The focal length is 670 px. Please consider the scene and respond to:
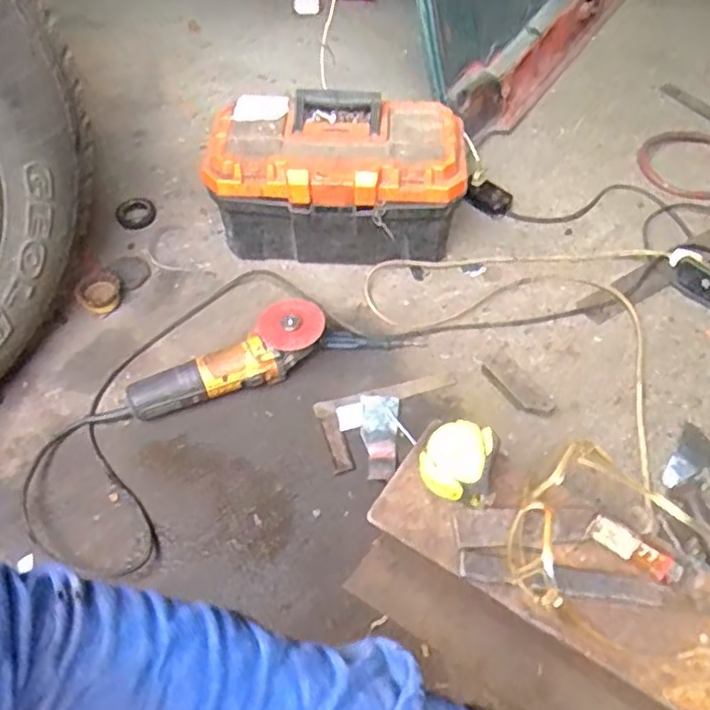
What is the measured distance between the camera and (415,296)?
109.7 cm

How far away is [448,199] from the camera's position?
100.8 cm

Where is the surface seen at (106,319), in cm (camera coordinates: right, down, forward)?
(-39.2, -5.6, 106.2)

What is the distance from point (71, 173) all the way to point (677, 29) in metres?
1.463

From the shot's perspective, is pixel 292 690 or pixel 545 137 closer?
pixel 292 690

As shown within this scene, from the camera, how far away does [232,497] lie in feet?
2.901

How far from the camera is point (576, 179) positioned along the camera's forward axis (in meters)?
1.292

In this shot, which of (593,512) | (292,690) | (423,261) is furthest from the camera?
(423,261)

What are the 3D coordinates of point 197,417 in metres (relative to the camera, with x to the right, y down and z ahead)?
(-0.222, 0.088, 0.949)

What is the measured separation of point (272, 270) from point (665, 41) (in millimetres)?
1157

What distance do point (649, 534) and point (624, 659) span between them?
0.106 metres

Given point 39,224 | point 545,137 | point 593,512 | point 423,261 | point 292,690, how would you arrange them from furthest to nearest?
1. point 545,137
2. point 423,261
3. point 39,224
4. point 593,512
5. point 292,690

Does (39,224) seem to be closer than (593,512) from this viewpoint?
No

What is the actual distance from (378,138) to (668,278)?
1.731ft

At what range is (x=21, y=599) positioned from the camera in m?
0.292

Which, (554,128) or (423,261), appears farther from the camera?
(554,128)

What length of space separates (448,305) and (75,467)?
1.982 ft

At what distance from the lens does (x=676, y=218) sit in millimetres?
1203

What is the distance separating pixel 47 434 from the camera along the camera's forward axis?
0.948 metres

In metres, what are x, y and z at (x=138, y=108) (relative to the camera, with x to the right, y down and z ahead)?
(-0.465, -0.529, 1.446)

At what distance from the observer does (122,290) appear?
42.60 inches

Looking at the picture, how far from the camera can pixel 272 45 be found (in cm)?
158.8

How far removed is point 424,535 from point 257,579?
1.035ft
